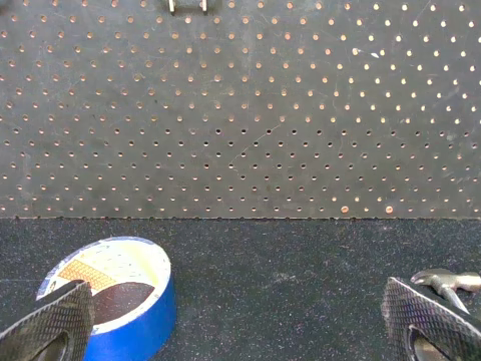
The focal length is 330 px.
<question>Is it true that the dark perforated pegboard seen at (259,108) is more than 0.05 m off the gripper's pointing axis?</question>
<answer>no</answer>
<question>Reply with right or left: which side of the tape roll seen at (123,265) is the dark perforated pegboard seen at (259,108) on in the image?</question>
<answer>right</answer>
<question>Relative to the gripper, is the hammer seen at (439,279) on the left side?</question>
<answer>no</answer>
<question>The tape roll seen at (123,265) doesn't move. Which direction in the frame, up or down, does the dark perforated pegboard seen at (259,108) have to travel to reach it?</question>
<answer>down</answer>
